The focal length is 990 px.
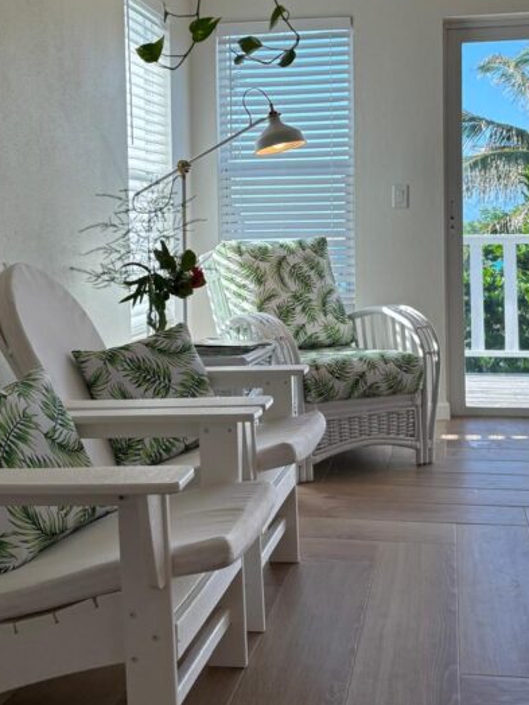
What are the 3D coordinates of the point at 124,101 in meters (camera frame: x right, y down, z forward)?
(-0.59, -1.06, 4.12)

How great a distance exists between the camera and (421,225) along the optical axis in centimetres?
513

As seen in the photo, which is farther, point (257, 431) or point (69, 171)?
point (69, 171)

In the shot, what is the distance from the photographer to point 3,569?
2024 millimetres

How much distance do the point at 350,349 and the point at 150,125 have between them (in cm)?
140

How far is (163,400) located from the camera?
2.60m

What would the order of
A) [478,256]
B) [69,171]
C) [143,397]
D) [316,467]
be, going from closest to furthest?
[143,397] < [69,171] < [316,467] < [478,256]

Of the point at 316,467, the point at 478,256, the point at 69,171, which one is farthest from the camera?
the point at 478,256

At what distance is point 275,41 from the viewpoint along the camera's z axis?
16.8ft

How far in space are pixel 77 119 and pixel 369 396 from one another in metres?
1.68

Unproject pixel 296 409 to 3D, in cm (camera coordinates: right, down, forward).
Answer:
(11, 19, 342)

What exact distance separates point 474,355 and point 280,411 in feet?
8.09

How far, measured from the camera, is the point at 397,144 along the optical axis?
5.10 metres

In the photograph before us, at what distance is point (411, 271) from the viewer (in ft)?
16.9

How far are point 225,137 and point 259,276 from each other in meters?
1.03

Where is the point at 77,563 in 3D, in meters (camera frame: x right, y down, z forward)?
(-0.36, 0.40, 1.96)

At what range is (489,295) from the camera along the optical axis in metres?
5.23

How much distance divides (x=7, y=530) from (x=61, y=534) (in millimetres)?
176

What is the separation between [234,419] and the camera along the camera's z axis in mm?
2365

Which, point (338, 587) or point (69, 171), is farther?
point (69, 171)

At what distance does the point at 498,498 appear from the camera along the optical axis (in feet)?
12.3

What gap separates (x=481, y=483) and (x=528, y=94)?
7.35 ft

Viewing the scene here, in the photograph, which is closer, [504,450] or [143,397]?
[143,397]
